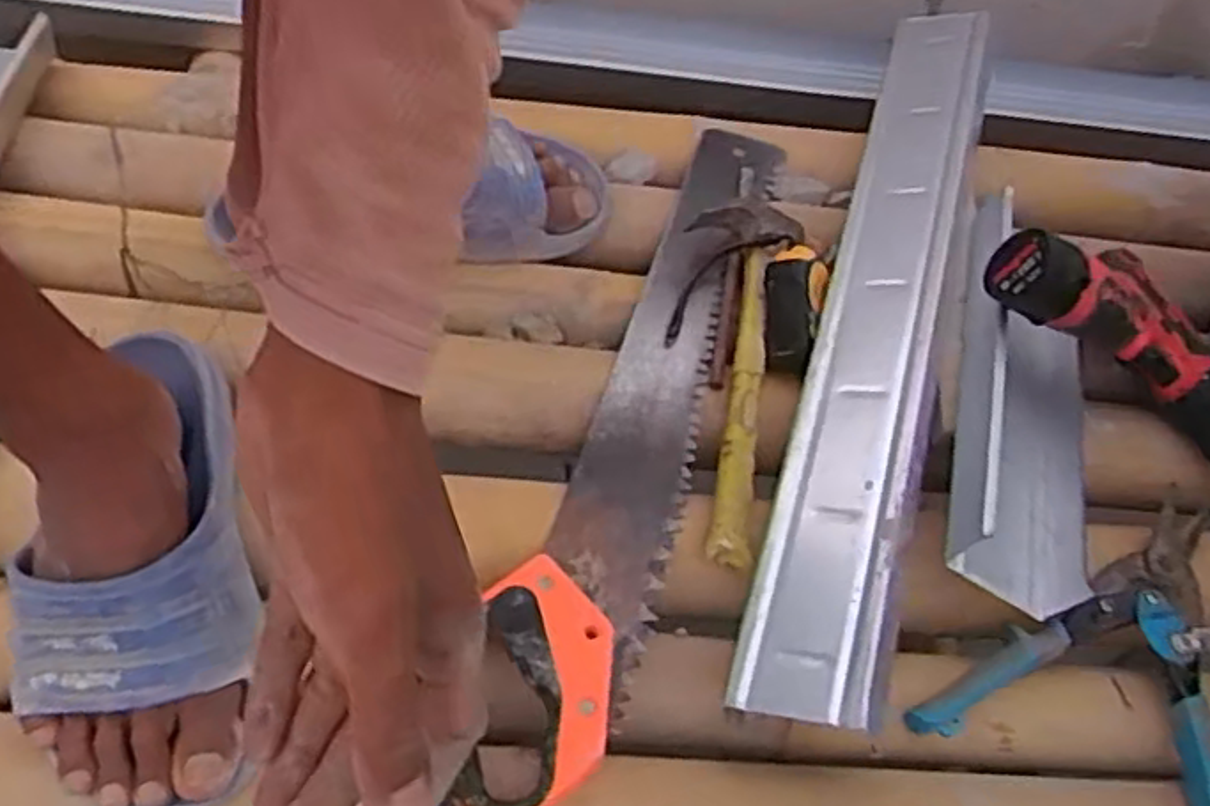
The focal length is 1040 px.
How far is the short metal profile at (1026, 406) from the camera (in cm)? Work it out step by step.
Edges: (1004, 193), (1023, 613)
Actual size ≈ 27.5 cm
Size in the image = √((1023 - 1004)² + (613 - 193)²) = 420 px
Distance = focal length × actual size / size in the image = 1040 × 27.5 / 420 = 68.1 cm
